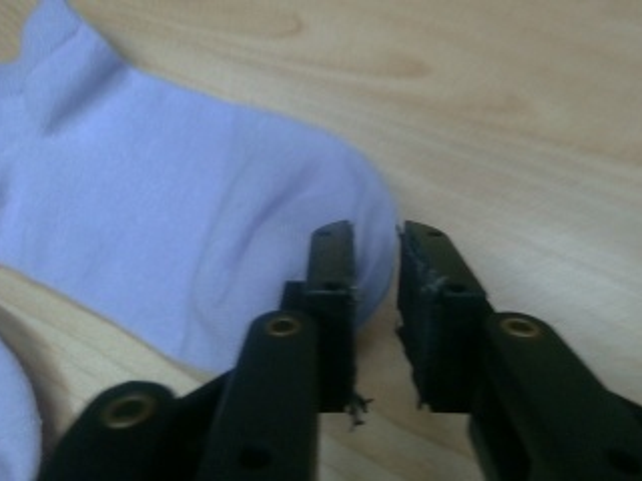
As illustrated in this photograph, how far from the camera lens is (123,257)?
0.14m

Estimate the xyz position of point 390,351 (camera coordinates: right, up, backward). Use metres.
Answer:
(0.020, -0.033, -0.128)

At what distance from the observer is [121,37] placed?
0.17 meters

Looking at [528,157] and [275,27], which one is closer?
[528,157]

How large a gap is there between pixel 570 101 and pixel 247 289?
4.91 inches

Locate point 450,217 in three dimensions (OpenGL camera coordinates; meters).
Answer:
(0.041, 0.007, -0.138)

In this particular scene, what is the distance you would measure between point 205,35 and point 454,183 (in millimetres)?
109

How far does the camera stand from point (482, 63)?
0.15 m

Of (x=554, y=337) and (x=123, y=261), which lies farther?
(x=123, y=261)

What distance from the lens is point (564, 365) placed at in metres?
0.06

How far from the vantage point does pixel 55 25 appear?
0.16 meters

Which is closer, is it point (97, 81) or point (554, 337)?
point (554, 337)

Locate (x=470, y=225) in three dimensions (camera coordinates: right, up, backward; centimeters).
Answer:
(4.7, 0.5, -13.7)

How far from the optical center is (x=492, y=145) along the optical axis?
0.472 feet

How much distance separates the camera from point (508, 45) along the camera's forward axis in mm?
155

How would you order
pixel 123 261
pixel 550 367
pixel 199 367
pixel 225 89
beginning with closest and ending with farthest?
pixel 550 367 < pixel 199 367 < pixel 123 261 < pixel 225 89

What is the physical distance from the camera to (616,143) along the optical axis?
14.0 centimetres

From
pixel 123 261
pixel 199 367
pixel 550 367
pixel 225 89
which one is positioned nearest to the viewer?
pixel 550 367

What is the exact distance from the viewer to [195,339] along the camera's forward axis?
0.380 ft

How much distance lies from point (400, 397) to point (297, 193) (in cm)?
6.6

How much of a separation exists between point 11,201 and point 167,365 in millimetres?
78

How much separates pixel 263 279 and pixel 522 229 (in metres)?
0.08

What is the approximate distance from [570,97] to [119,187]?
153 mm
